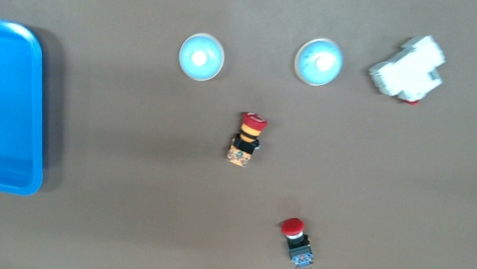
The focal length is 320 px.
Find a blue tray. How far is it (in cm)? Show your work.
Pixel: (1, 54)
Edges: (1, 21), (1, 191)
Size in pixels = 191 - 21 = 170 px
Physical size ≈ 26.0 cm
Depth = focal length · physical size / size in pixels = 320 · 26.0 / 170 = 48.9 cm
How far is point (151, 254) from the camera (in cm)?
57.8
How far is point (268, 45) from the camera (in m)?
0.453
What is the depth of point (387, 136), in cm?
48.6
